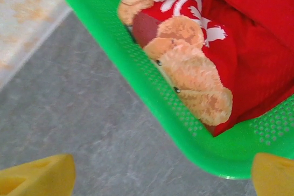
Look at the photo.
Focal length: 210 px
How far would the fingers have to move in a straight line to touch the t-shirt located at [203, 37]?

About 149mm.

